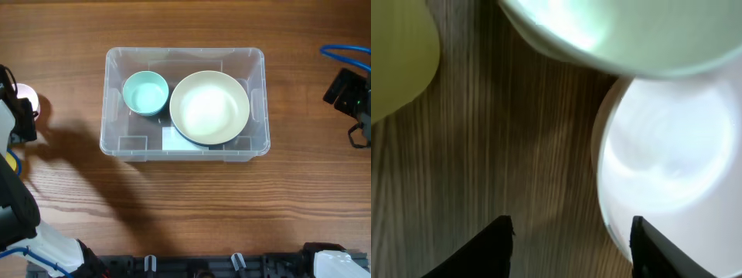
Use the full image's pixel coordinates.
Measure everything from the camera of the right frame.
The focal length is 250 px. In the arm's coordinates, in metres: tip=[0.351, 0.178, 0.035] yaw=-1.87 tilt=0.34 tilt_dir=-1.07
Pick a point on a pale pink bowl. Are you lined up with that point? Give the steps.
Pale pink bowl: pixel (689, 147)
Spot straight below the gripper: (551, 182)
Offset right in the picture ≈ 0.084 m
Offset up in the picture ≈ 0.017 m
Picture right, in the arm's axes = (cos(yaw), sin(yaw)) = (cos(-1.87), sin(-1.87)) = (-0.295, -0.956)
Picture up, in the arm's axes = (-sin(yaw), cos(yaw)) = (0.956, -0.295)
Move = offset right × picture right + offset up × picture up = 0.084 × (-0.295, -0.956) + 0.017 × (0.956, -0.295) = (-0.009, -0.085) m
New position = tip + move = (0.351, 0.178) + (-0.009, -0.085) = (0.342, 0.093) m
Distance to move = √((-0.009)² + (-0.085)²) = 0.085 m
Lined up (within 0.02 m)? 0.085 ≥ 0.02, so no
